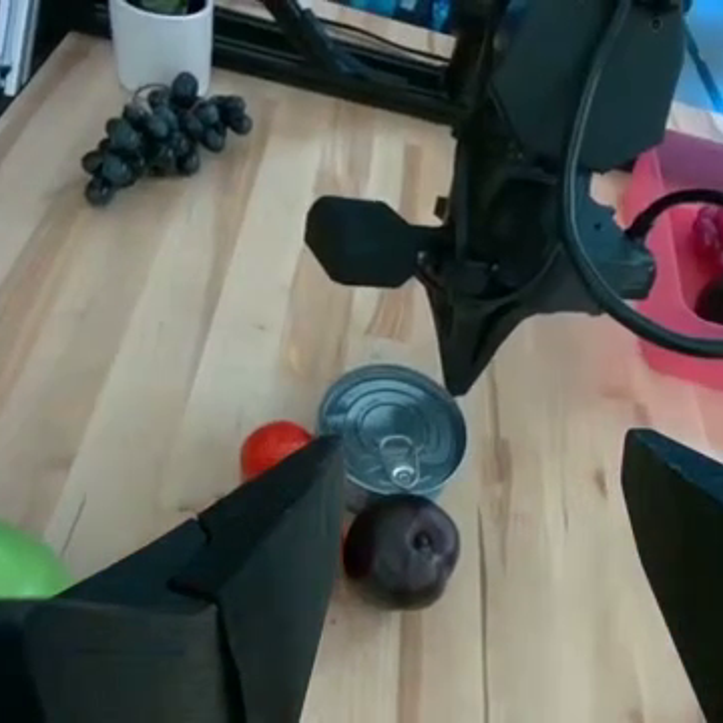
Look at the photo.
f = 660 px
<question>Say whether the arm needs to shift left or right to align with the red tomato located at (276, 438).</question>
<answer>left</answer>
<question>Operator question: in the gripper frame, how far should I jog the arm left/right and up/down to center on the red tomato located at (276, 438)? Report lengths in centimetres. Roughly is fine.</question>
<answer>10 to the left; 11 down</answer>
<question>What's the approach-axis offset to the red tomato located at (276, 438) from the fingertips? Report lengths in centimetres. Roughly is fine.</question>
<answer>21</answer>
